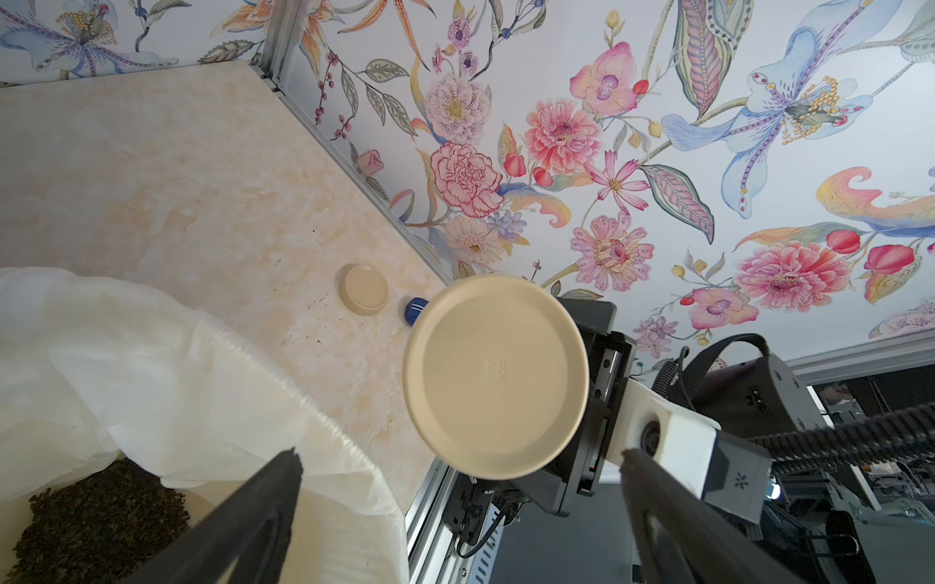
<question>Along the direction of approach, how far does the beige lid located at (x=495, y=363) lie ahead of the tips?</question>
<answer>About 0.046 m.</answer>
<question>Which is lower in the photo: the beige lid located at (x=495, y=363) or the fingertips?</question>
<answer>The fingertips.</answer>
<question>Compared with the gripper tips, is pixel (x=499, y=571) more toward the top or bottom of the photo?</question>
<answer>Bottom.</answer>
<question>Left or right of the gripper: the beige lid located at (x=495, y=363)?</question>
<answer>Right.</answer>
